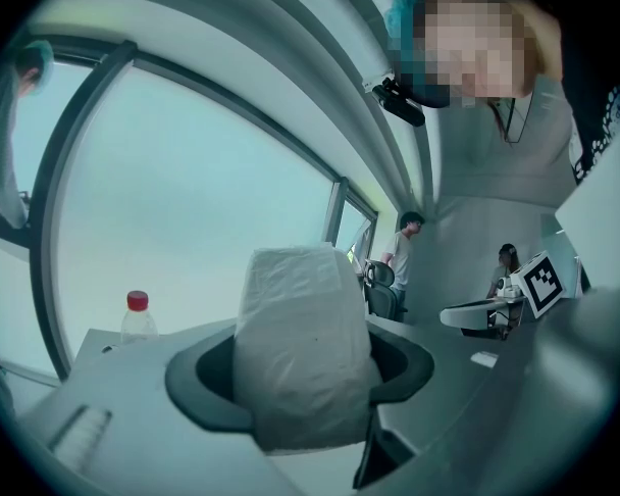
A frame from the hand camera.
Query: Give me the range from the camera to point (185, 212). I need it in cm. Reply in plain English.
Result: The distance between the lens and point (185, 212) is 55.7 centimetres.
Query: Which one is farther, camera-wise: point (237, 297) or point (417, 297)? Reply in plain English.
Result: Between point (237, 297) and point (417, 297), the object deeper in the scene is point (417, 297).
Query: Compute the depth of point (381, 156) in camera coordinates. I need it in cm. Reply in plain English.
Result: By my estimate, point (381, 156) is 116.5 centimetres from the camera.
